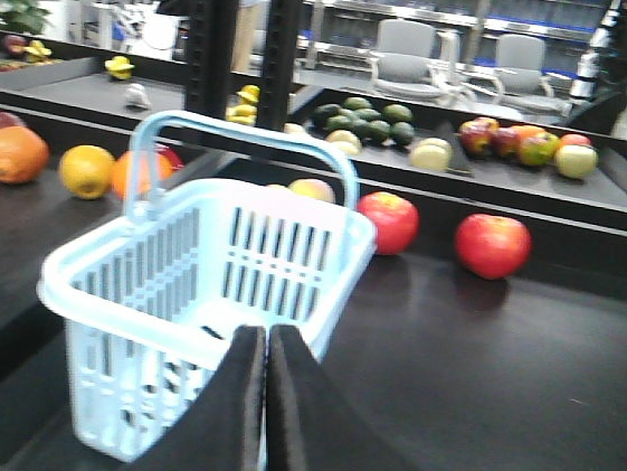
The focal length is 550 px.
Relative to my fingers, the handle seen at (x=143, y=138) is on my left.
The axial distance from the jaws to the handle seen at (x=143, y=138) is 33.1 centimeters.
